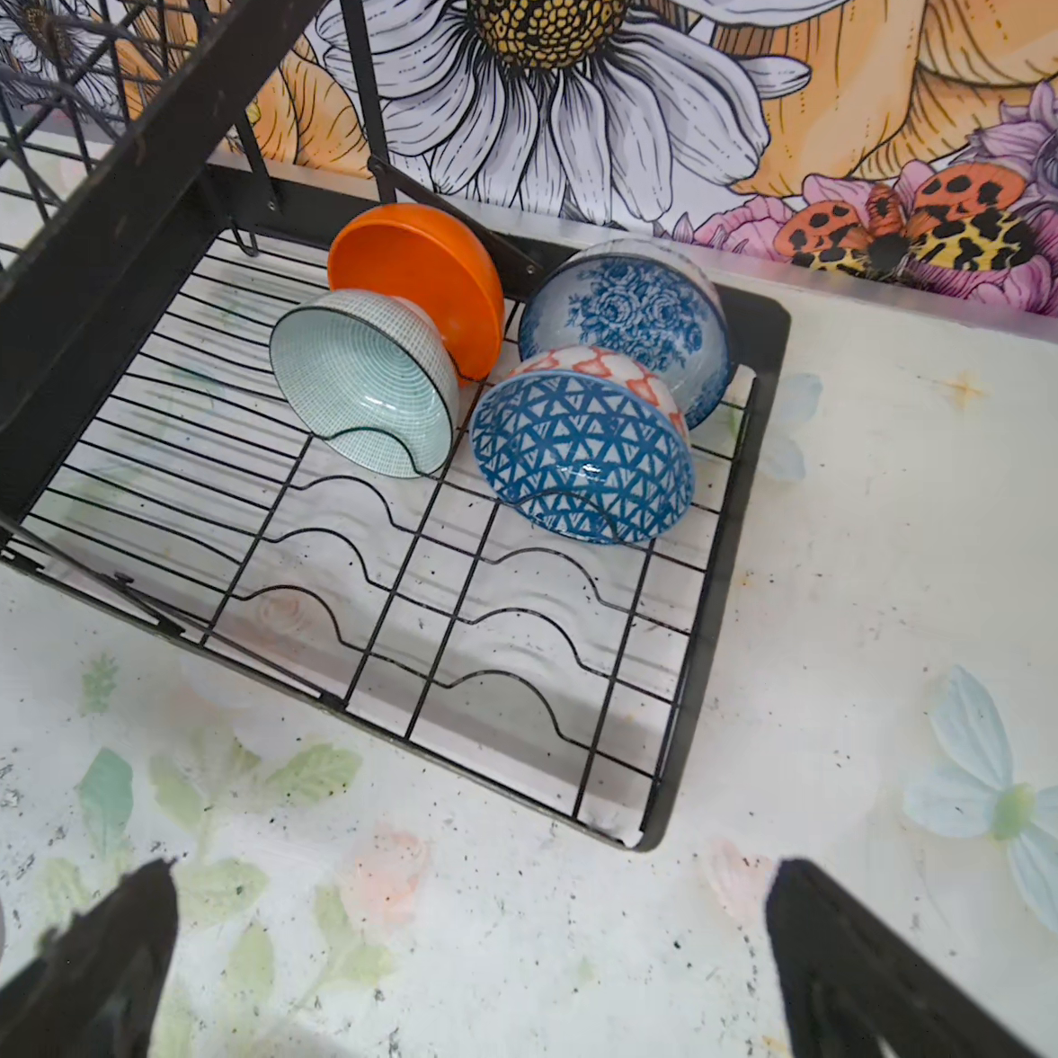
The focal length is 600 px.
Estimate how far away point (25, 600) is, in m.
0.380
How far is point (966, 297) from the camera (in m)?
0.435
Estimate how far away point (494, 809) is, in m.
0.316
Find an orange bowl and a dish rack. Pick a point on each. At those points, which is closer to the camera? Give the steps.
Orange bowl: pixel (404, 251), depth ≈ 34.0 cm
Dish rack: pixel (39, 303), depth ≈ 13.3 cm
Depths: 13.3 < 34.0
Closer to the camera: dish rack
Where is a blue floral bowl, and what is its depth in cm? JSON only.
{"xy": [626, 299], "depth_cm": 35.6}
